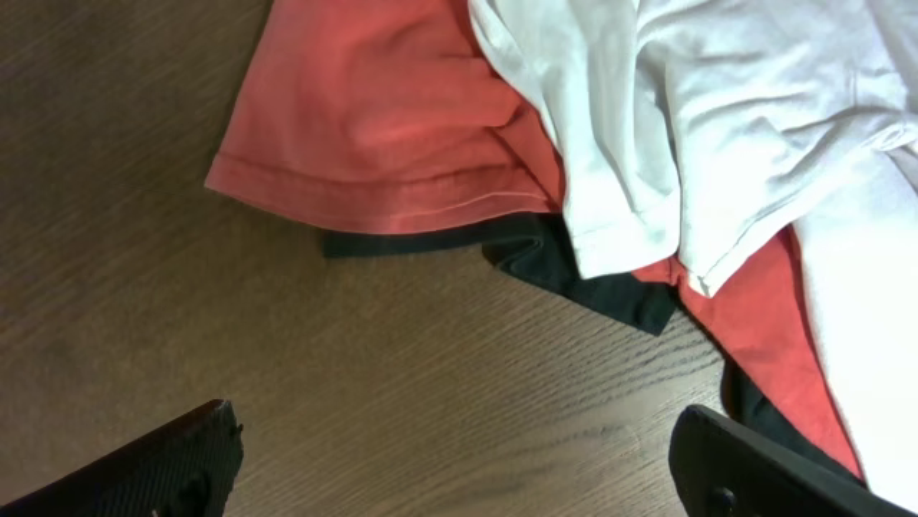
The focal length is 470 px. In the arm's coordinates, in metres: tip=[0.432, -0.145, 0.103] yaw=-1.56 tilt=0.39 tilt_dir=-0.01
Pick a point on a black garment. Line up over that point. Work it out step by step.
Black garment: pixel (527, 250)
Spot straight below the gripper: (453, 326)
Gap right in the picture ≈ 0.030 m
Gap up in the picture ≈ 0.034 m
Picture right, in the arm's axes = (cos(yaw), sin(yaw)) = (cos(-1.56), sin(-1.56)) = (0.011, -1.000)
Picture up, in the arm's axes = (-sin(yaw), cos(yaw)) = (1.000, 0.011)
Move = gap right · picture right + gap up · picture up = 0.030 · (0.011, -1.000) + 0.034 · (1.000, 0.011) = (0.034, -0.030) m
Goal = tip + move = (0.432, -0.145) + (0.034, -0.030) = (0.466, -0.175) m
Length of the move = √(0.034² + (-0.030)²) = 0.045 m
Lined up before the move (within 0.02 m)? 0.045 ≥ 0.02, so no
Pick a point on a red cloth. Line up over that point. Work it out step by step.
Red cloth: pixel (387, 142)
Spot straight below the gripper: (453, 326)
Gap right in the picture ≈ -0.028 m
Gap up in the picture ≈ 0.078 m
Picture right, in the arm's axes = (cos(yaw), sin(yaw)) = (cos(-1.56), sin(-1.56)) = (0.011, -1.000)
Picture up, in the arm's axes = (-sin(yaw), cos(yaw)) = (1.000, 0.011)
Move = gap right · picture right + gap up · picture up = -0.028 · (0.011, -1.000) + 0.078 · (1.000, 0.011) = (0.078, 0.029) m
Goal = tip + move = (0.432, -0.145) + (0.078, 0.029) = (0.510, -0.116) m
Length of the move = √(0.078² + 0.029²) = 0.083 m
Lined up before the move (within 0.02 m)? 0.083 ≥ 0.02, so no
